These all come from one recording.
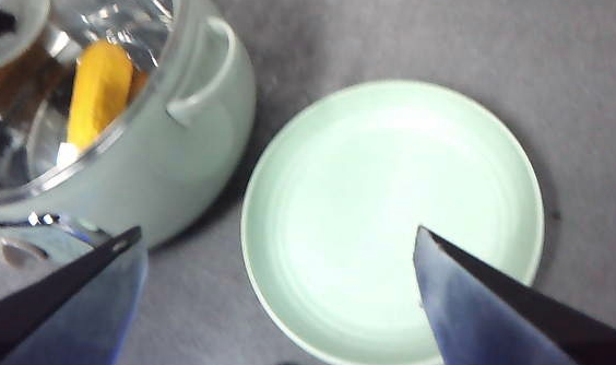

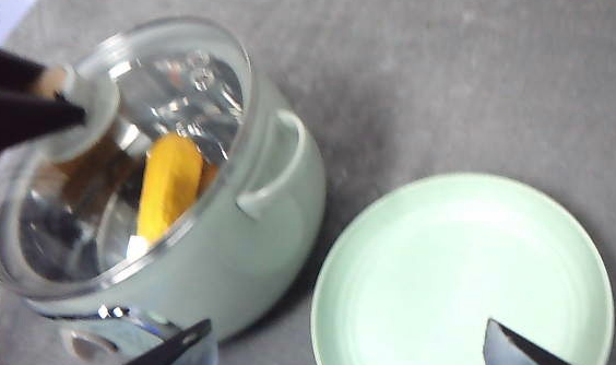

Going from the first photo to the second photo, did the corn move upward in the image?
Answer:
No
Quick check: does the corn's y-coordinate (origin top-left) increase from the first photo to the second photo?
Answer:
Yes
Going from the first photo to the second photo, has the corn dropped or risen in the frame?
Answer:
Dropped
